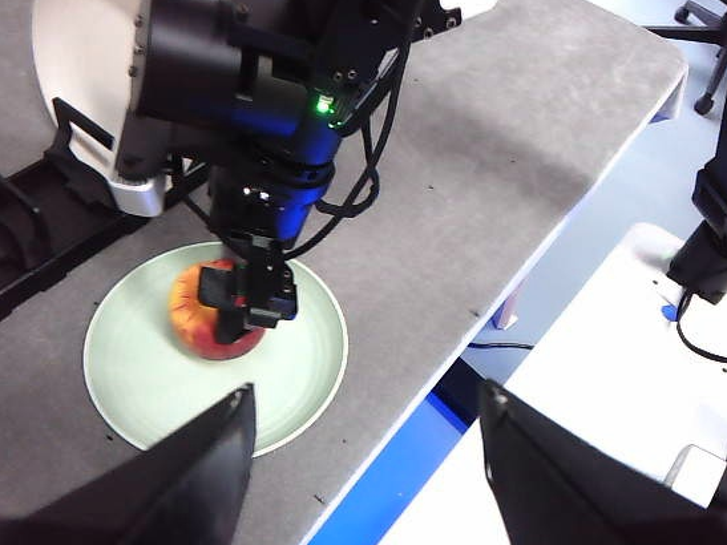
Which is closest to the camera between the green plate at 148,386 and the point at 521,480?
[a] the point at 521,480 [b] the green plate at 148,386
a
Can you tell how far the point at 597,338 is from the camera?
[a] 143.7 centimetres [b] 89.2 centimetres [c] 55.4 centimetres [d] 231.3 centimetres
c
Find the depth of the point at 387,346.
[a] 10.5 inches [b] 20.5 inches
b
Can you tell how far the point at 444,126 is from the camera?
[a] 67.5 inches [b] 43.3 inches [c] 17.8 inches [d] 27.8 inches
d
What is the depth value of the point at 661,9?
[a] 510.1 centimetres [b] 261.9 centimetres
b
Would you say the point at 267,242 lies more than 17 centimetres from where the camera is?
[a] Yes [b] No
a
